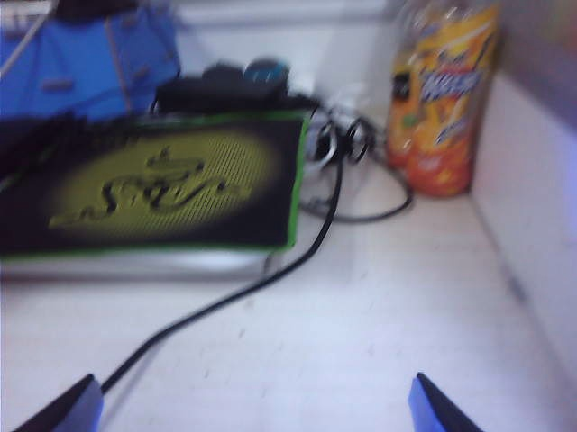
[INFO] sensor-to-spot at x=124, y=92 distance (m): 0.515
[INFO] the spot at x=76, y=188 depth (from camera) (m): 0.378
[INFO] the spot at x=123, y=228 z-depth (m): 0.319
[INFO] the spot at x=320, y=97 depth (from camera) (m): 0.692
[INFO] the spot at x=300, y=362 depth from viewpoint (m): 0.280
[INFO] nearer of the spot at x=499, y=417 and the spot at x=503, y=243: spot at x=499, y=417
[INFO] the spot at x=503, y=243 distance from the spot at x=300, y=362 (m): 0.209
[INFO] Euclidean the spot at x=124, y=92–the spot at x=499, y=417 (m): 0.509
